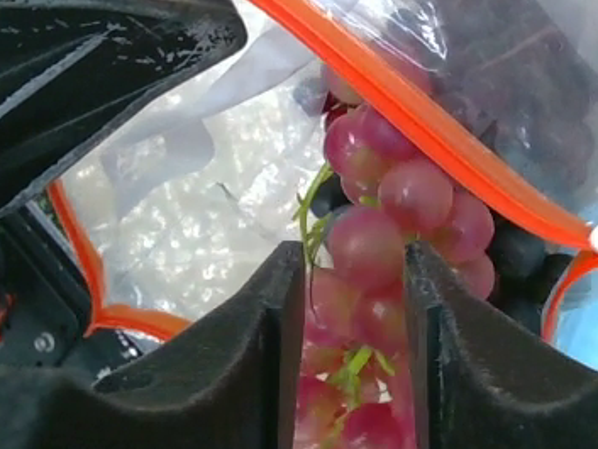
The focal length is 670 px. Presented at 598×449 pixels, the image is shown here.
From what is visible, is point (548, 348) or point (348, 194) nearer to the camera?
point (548, 348)

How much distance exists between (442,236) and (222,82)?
0.080m

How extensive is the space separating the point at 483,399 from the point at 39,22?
0.120 meters

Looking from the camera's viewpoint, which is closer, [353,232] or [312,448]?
[353,232]

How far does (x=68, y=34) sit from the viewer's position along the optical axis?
146 millimetres

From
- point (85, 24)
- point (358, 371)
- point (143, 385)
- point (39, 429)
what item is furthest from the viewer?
point (358, 371)

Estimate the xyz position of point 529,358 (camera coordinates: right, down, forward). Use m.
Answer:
(0.028, 0.016, 0.080)

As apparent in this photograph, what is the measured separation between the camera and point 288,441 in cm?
11.7

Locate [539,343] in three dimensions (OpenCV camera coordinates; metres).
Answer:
(0.032, 0.016, 0.087)

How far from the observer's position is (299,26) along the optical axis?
0.447 ft

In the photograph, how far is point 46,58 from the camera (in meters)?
0.147

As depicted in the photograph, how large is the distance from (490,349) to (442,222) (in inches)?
3.29

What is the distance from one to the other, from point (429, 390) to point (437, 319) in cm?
1.0

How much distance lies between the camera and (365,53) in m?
0.139

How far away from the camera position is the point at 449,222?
0.165 m

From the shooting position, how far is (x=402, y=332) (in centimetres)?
16.2

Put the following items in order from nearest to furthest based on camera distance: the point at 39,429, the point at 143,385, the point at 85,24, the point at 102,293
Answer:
the point at 39,429, the point at 143,385, the point at 85,24, the point at 102,293

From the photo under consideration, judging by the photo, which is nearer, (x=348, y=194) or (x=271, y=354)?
(x=271, y=354)

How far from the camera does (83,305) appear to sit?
0.479 m

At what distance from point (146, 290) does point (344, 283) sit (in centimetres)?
30.7

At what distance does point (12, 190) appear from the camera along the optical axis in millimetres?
162

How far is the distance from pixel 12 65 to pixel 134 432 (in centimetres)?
12.1

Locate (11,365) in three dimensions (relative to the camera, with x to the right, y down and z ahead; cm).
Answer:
(-21.0, 10.2, 51.3)
